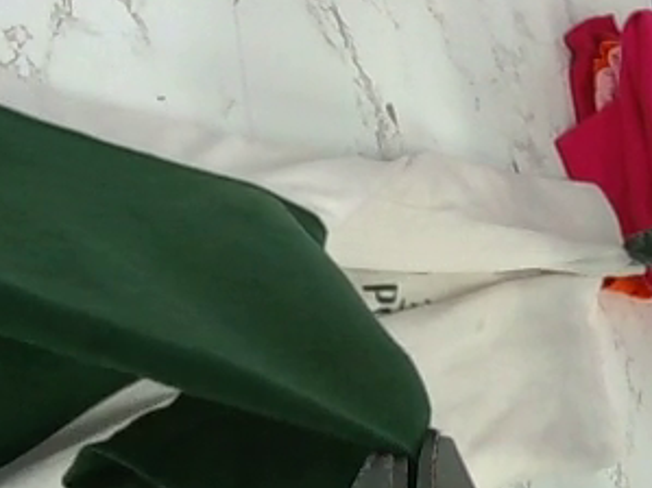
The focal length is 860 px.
In this image, the depth of point (474,101) is roughly 61.1 cm.
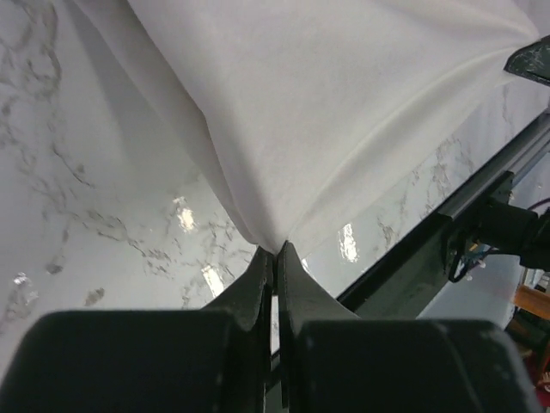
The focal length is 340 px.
In this image, the depth of point (268,151) is roughly 13.8 cm.
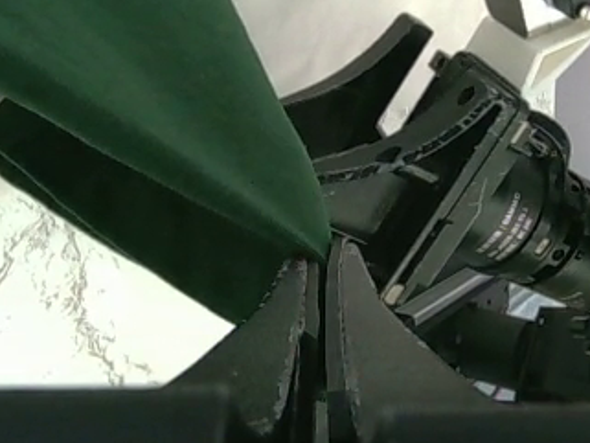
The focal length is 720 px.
In this image, the depth of point (449,151) is roughly 24.3 cm.
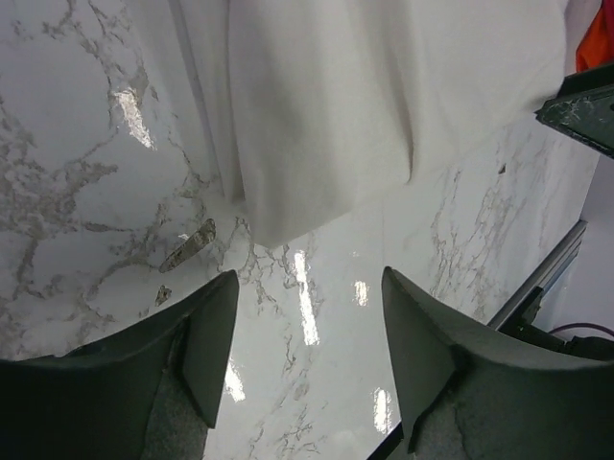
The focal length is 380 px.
In this image, the depth of point (495,84) is roughly 18.4 cm.
